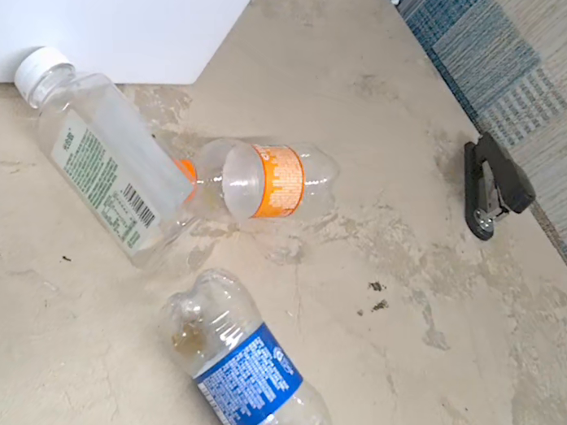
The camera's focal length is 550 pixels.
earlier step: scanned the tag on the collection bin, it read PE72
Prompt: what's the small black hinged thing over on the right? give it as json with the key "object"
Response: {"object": "stapler"}

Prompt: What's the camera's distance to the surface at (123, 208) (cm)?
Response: 36

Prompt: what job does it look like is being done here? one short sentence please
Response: it looks like litter such as empty plastic bottles is being picked up.

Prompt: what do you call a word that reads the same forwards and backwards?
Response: a palindrome

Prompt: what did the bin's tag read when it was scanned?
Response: it read PE72

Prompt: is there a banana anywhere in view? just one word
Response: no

